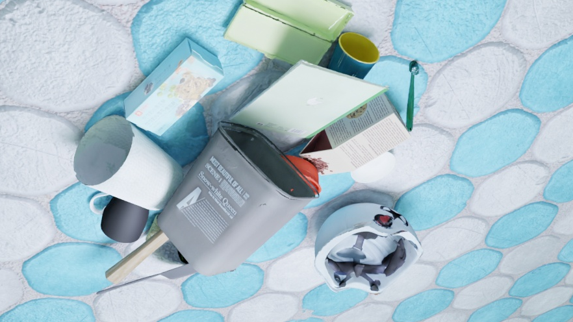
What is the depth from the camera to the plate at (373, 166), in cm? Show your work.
Edge pixels: (354, 180), (395, 157)
Real size across the view ≈ 10.5 cm
Size in the image = √((395 - 354)² + (180 - 157)²) = 47 px
Focal length ≈ 600 px
Depth = focal length × real size / size in the image = 600 × 10.5 / 47 = 134.0 cm
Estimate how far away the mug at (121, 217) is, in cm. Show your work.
Edge pixels: (101, 212), (144, 229)
Real size across the view ≈ 9.2 cm
Size in the image = √((144 - 101)² + (229 - 212)²) = 46 px
Depth = focal length × real size / size in the image = 600 × 9.2 / 46 = 120.0 cm
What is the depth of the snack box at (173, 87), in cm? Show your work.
Edge pixels: (136, 126), (210, 52)
Real size across the view ≈ 17.6 cm
Size in the image = √((210 - 136)² + (126 - 52)²) = 105 px
Depth = focal length × real size / size in the image = 600 × 17.6 / 105 = 100.6 cm
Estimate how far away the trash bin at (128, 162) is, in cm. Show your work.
Edge pixels: (83, 135), (168, 199)
Real size across the view ≈ 19.3 cm
Size in the image = √((168 - 83)² + (199 - 135)²) = 106 px
Depth = focal length × real size / size in the image = 600 × 19.3 / 106 = 109.2 cm
